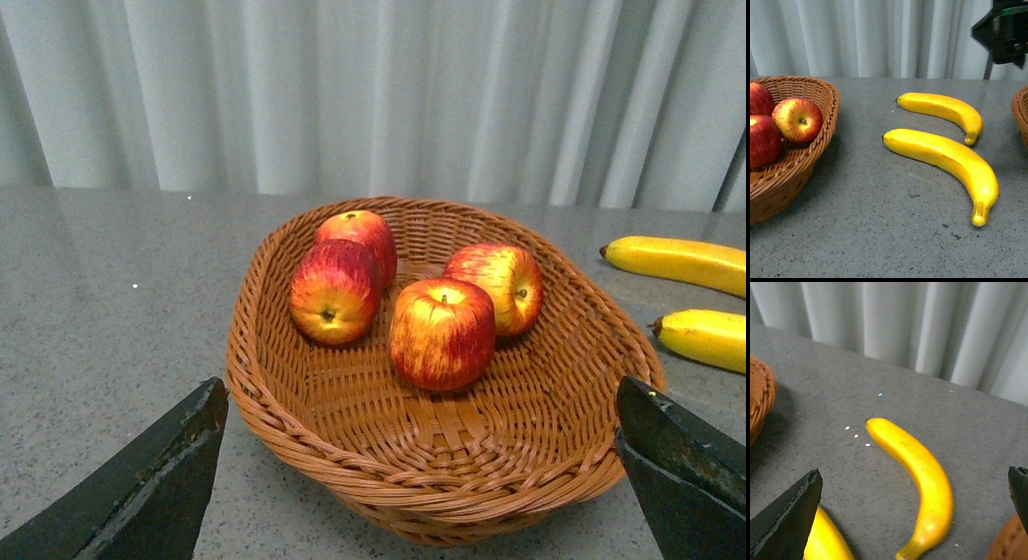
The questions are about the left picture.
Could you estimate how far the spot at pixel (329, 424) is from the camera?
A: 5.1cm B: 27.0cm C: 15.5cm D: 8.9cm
B: 27.0cm
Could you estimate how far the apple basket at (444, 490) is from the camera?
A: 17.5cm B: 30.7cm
A: 17.5cm
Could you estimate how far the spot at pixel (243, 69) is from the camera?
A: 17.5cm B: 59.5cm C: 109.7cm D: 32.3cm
B: 59.5cm
